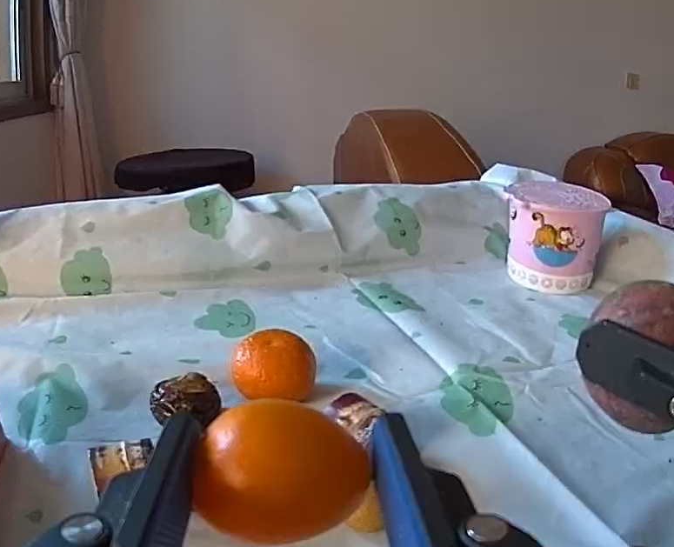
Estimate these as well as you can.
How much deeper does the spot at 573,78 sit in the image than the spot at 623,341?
2.33 m
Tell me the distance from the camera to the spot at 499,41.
2.39 m
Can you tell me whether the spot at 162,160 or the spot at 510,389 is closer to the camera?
the spot at 510,389
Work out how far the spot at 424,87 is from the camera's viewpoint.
2.46 m
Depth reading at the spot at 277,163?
2.55 m
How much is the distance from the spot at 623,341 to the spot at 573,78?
2.80 m
